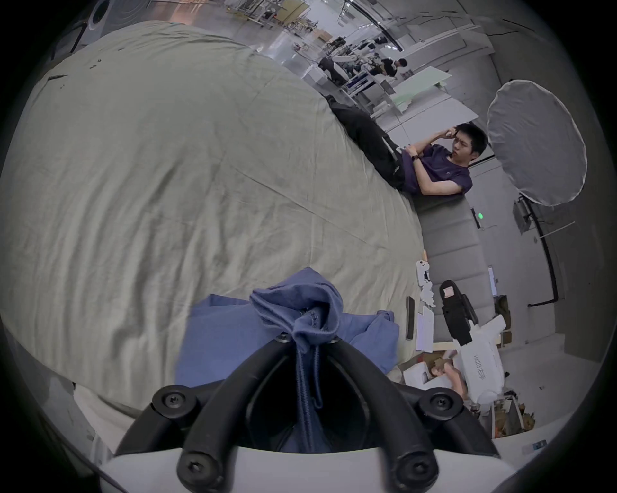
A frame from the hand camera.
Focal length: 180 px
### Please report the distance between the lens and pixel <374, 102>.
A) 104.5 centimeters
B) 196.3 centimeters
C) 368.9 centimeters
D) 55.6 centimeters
C)

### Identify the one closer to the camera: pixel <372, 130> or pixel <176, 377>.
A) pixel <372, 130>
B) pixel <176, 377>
B)

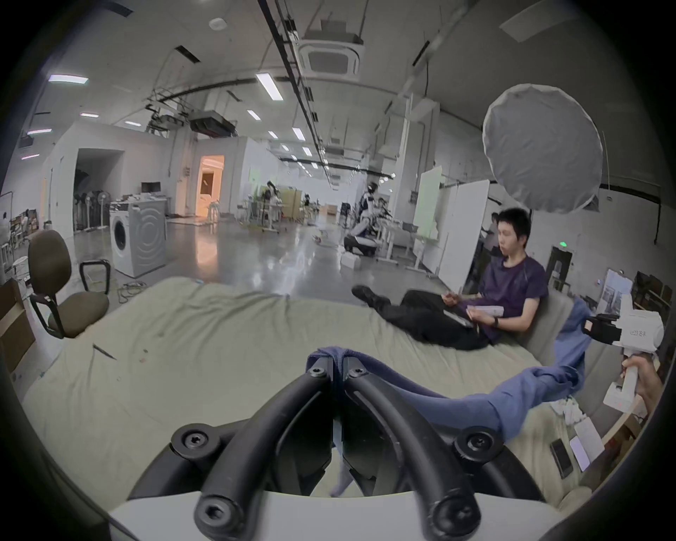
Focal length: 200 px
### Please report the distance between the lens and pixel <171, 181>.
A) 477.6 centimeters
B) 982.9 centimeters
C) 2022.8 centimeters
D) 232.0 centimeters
A)

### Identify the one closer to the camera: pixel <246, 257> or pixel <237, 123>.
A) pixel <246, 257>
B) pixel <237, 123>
A)

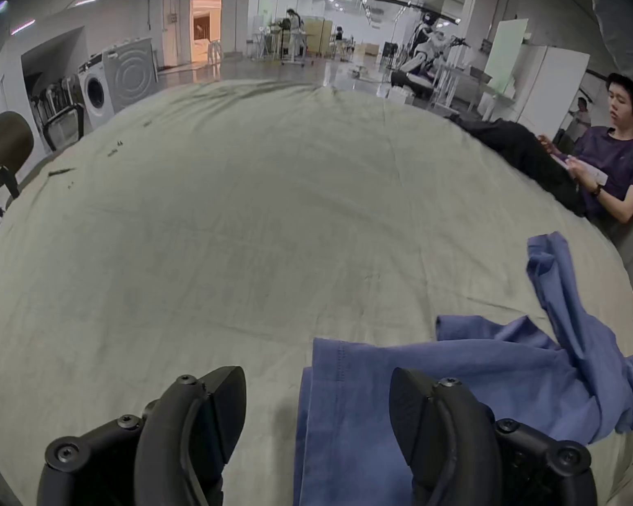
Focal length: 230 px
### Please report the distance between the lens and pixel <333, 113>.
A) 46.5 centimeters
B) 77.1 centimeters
A)

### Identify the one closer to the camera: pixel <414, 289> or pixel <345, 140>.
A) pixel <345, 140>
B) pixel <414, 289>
B)

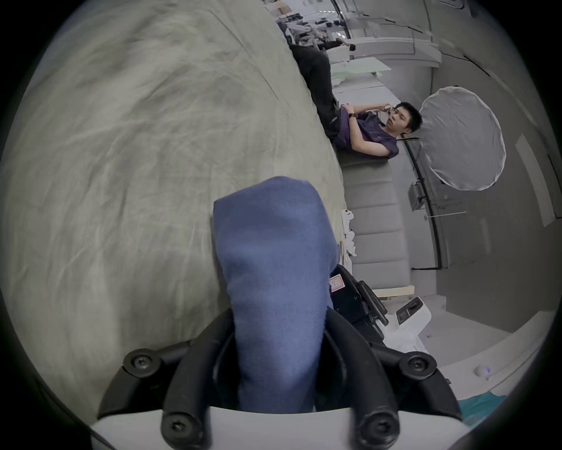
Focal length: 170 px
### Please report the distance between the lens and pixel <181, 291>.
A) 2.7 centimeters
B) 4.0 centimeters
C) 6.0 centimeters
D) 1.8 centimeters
C)

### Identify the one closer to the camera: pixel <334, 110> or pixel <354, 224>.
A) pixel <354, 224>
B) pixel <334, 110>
B)

